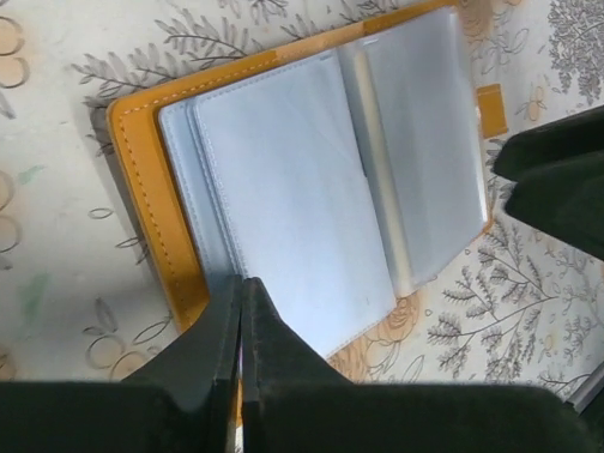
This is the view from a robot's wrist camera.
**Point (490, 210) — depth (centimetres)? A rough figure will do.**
~24 cm.

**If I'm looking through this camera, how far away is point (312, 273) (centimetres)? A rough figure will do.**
~17 cm.

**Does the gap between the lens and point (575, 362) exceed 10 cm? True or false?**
True.

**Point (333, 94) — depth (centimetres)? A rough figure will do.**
~18 cm.

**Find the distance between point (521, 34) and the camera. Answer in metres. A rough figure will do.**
~0.27 m.

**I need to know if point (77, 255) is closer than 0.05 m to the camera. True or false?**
False.

